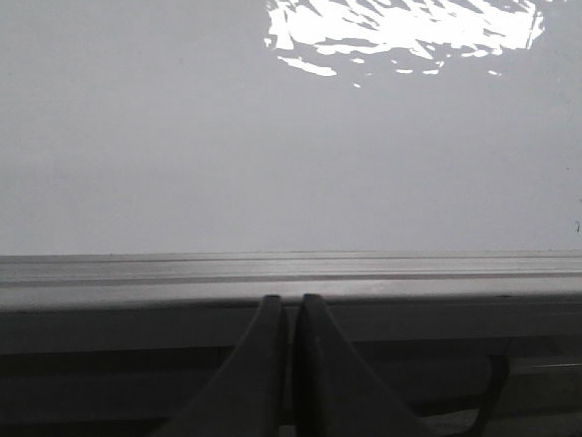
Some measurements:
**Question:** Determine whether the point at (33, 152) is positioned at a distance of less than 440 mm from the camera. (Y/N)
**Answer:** Y

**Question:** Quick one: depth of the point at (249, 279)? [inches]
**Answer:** About 7.1 in from the camera.

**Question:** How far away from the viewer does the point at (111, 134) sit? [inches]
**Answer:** The camera is 7.2 in from the point at (111, 134).

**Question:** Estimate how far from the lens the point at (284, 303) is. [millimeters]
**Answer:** I'd estimate 108 mm.

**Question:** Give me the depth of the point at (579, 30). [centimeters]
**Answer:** I'd say 21.3 cm.

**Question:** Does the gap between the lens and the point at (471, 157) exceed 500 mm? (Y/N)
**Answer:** N

